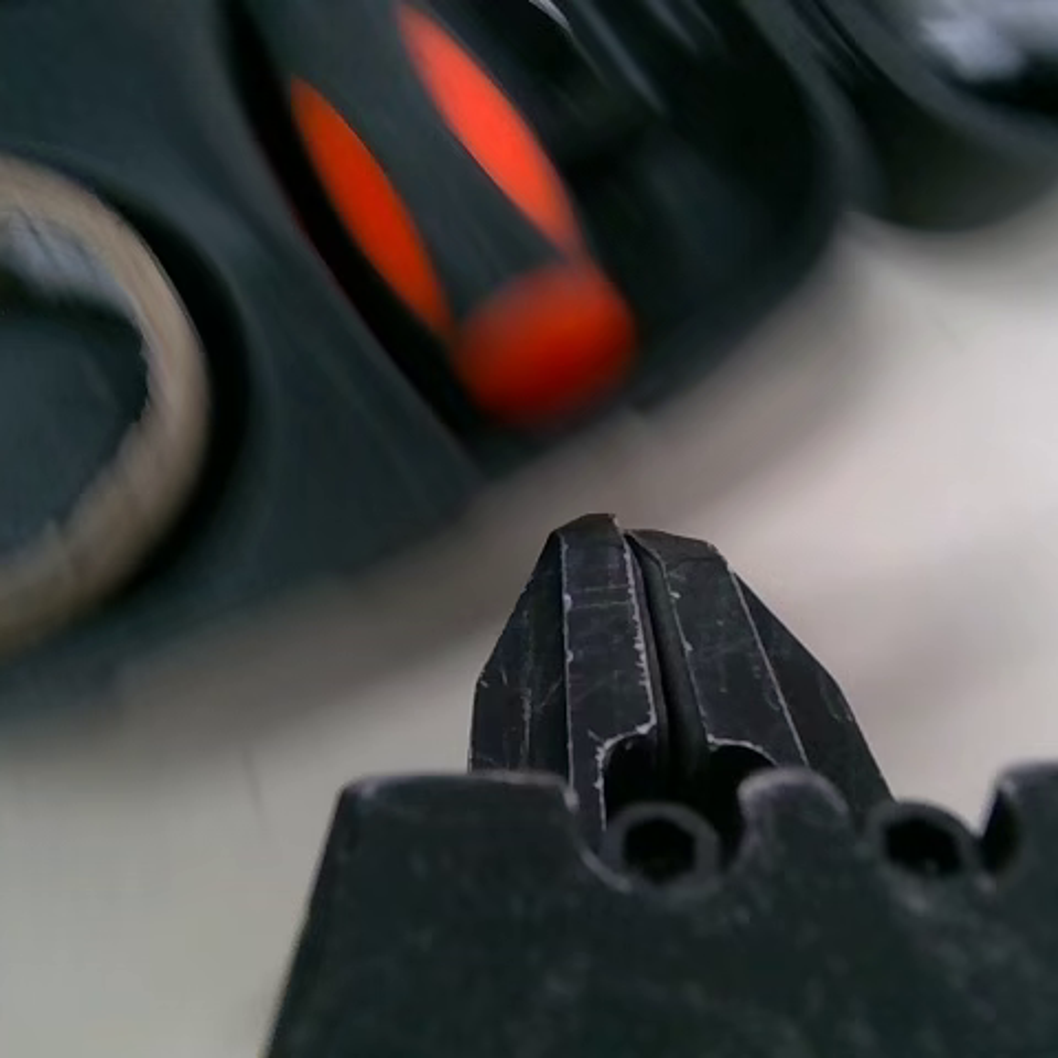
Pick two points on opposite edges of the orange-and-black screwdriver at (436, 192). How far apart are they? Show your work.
Real span ≈ 2.7 cm
Endpoints: (358, 245), (530, 130)
Span in the image = sqrt((530 - 358)^2 + (245 - 130)^2) = 207 px
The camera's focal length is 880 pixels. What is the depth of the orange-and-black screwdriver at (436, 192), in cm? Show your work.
Distance = focal length * real span / span in the image = 880 * 2.7 / 207 = 11.5 cm
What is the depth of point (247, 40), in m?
0.11
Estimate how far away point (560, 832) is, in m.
0.06
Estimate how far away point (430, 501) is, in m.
0.10
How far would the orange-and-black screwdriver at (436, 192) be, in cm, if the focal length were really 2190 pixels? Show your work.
Distance = focal length * real span / span in the image = 2190 * 2.7 / 207 = 28.6 cm
